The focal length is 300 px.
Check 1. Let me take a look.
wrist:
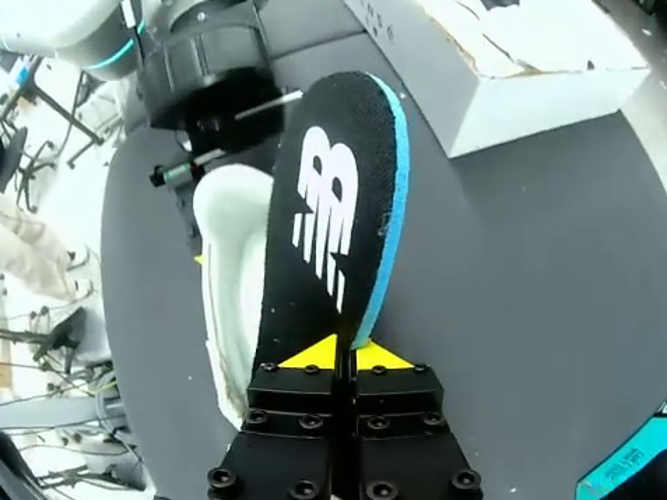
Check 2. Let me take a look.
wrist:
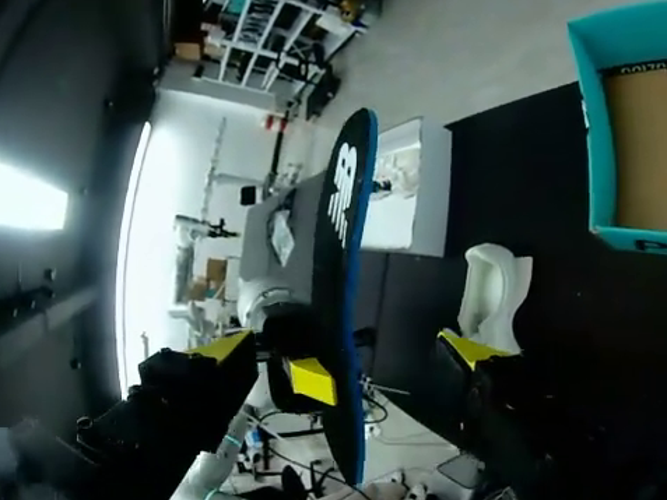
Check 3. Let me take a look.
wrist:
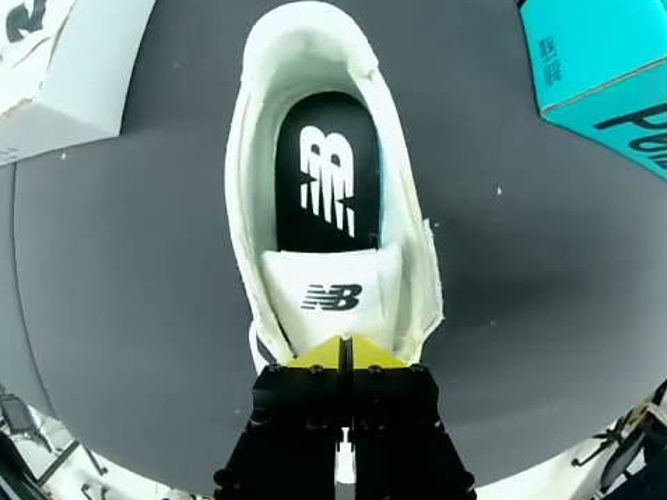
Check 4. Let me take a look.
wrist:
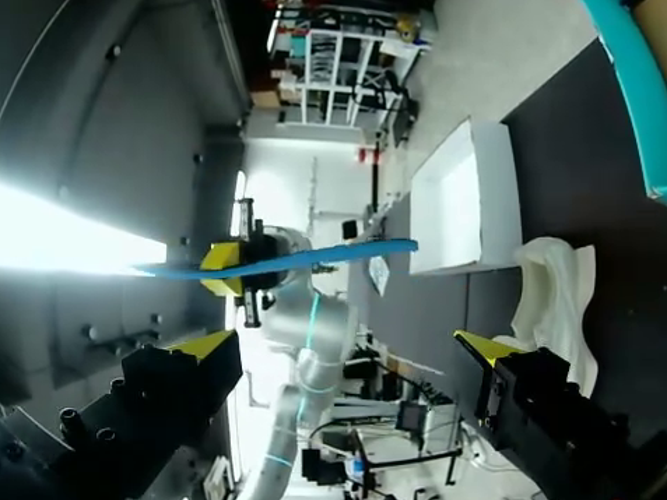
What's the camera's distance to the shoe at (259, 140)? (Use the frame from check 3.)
It's about 12.7 centimetres away.
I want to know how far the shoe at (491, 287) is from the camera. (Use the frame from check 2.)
Depth: 42.1 centimetres.
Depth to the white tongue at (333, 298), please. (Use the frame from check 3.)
It's about 11.7 centimetres away.
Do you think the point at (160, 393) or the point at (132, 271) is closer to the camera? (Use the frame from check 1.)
It's the point at (160, 393).
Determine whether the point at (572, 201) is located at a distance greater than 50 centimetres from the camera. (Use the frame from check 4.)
No.
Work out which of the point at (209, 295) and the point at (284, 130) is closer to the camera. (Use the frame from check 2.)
Should be the point at (209, 295).
